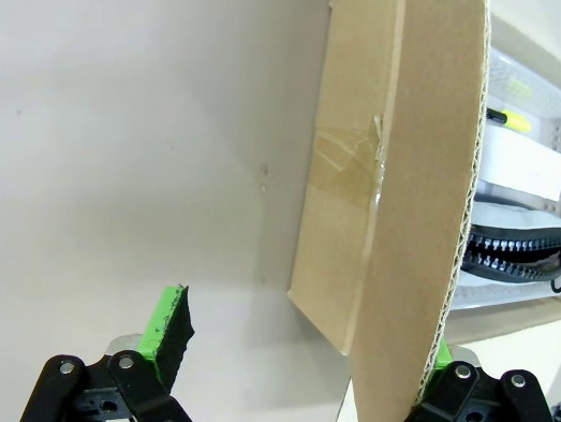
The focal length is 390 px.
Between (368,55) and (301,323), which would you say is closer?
(368,55)

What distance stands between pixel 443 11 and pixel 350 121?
0.12 m

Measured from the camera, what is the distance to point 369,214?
21.5 cm

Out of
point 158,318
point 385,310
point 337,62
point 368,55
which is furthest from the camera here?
point 337,62

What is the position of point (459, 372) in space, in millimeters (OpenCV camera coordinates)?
(53, 47, 100)

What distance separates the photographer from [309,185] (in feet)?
1.01

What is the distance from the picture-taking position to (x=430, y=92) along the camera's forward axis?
143 millimetres

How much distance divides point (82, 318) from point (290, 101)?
239 millimetres

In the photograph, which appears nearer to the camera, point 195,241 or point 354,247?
point 354,247

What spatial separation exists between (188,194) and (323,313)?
0.13 m

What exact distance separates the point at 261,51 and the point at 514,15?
0.21 meters

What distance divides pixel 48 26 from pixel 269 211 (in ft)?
0.73

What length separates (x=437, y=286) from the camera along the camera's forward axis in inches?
4.71

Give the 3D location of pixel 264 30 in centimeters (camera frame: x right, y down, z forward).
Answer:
(-1.2, -13.8, 27.8)

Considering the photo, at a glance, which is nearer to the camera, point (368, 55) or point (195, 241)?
point (368, 55)

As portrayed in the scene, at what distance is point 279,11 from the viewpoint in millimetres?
278

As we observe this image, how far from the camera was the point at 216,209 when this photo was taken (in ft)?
0.97

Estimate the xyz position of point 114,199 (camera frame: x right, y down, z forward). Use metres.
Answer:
(-0.121, -0.008, 0.267)

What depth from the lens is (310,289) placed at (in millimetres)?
290

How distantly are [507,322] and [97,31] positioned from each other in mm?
433

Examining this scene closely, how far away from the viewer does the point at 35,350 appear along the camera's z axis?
26.5 cm

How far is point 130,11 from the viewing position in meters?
0.24

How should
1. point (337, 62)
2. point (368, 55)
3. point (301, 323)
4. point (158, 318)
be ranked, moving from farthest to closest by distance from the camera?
point (301, 323)
point (337, 62)
point (368, 55)
point (158, 318)
